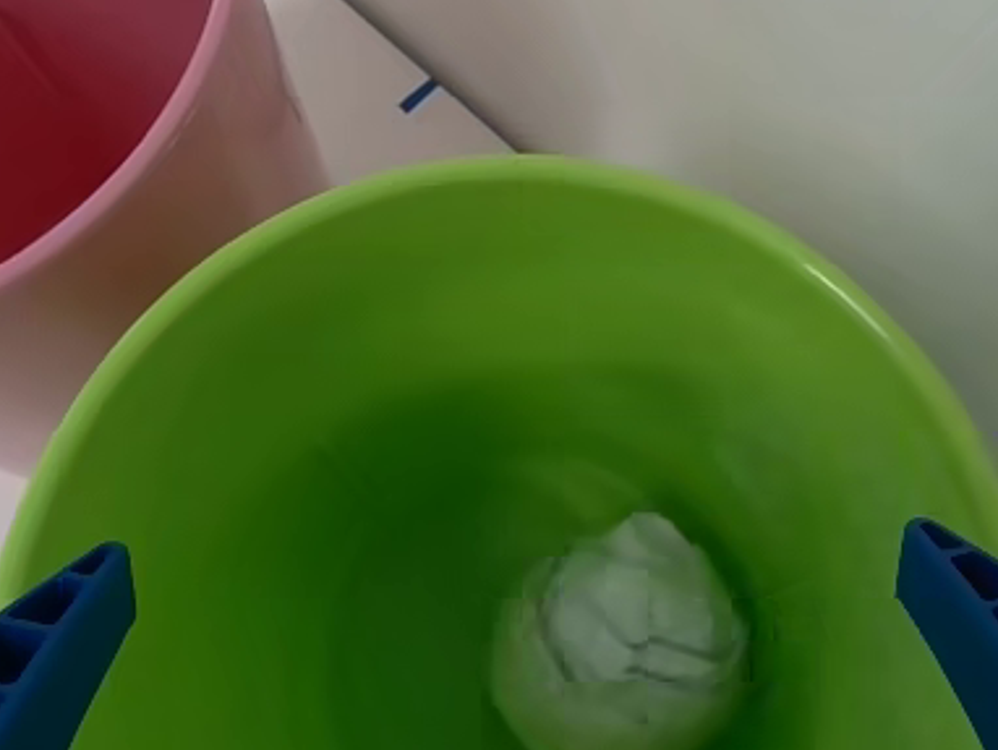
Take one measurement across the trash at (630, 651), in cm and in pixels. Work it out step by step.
Physical span ≈ 7.1 cm
Edges: (506, 722), (729, 596)
Span in pixels = √((729 - 506)² + (722 - 596)²) = 256 px
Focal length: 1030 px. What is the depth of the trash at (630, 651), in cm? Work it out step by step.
Distance = focal length · physical span / span in pixels = 1030 · 7.1 / 256 = 28.6 cm
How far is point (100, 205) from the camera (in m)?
0.19
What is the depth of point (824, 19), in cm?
25.8
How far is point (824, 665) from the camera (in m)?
0.23
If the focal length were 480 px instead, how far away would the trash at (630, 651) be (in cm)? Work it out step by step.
Distance = focal length · physical span / span in pixels = 480 · 7.1 / 256 = 13.3 cm
